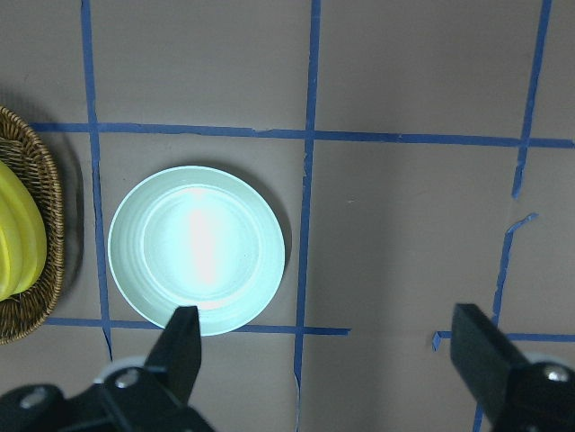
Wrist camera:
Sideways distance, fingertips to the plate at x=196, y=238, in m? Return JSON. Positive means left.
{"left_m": 0.132}
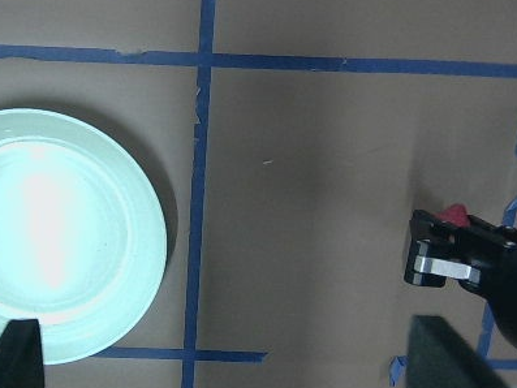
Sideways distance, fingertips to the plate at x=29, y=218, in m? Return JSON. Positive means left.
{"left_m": 0.131}
